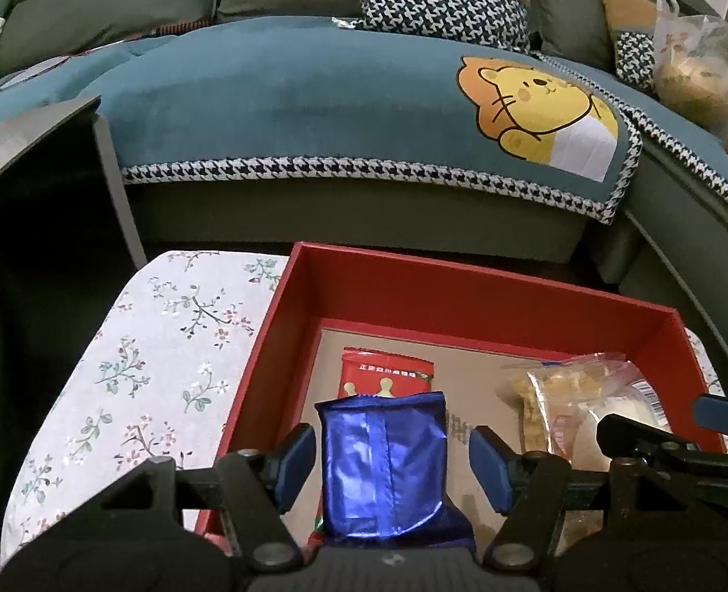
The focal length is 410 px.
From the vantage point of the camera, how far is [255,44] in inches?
17.52

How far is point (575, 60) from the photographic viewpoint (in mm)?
760

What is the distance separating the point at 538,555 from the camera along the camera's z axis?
2.07 inches

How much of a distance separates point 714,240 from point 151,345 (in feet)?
1.920

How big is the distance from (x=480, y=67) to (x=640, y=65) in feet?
1.579

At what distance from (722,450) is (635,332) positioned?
118 mm

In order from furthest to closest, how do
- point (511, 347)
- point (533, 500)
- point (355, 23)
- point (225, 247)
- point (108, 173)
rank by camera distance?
point (355, 23)
point (225, 247)
point (108, 173)
point (511, 347)
point (533, 500)

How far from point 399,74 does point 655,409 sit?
410 mm

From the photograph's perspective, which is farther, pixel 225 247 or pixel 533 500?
pixel 225 247

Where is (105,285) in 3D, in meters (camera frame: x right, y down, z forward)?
(-0.352, -0.023, 0.472)

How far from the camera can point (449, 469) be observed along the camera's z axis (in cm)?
22.1

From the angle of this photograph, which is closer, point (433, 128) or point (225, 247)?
point (433, 128)

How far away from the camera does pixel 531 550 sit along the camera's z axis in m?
0.054

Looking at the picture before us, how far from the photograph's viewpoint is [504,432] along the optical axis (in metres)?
0.240

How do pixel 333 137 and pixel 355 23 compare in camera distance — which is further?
pixel 355 23

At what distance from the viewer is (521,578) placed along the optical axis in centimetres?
4.7

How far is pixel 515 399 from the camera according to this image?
257mm

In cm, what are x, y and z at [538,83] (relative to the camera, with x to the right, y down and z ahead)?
(21.2, -27.5, 42.8)

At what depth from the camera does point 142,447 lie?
0.219 m

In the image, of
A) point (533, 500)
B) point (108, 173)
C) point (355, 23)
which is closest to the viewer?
point (533, 500)

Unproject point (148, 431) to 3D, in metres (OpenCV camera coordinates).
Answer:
(-0.142, 0.083, 0.228)

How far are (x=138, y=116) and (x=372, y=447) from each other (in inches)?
18.01

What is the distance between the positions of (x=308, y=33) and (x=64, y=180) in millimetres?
412
